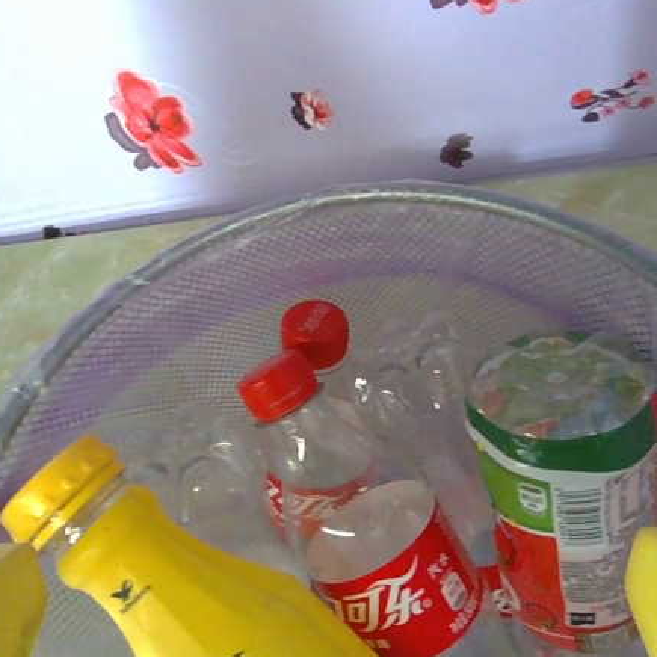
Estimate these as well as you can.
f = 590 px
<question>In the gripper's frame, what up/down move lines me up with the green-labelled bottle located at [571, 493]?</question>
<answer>4.7 centimetres down</answer>
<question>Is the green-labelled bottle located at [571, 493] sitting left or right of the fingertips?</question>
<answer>right</answer>
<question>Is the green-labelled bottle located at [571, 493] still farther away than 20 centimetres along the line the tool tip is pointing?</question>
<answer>nope</answer>
